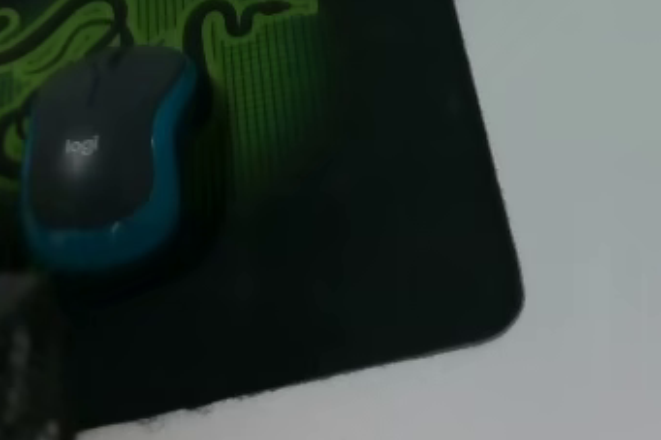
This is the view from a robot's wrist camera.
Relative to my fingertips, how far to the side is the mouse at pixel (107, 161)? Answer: Left: 4.9 inches.
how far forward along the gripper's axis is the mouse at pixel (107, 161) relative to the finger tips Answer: 9.9 inches.
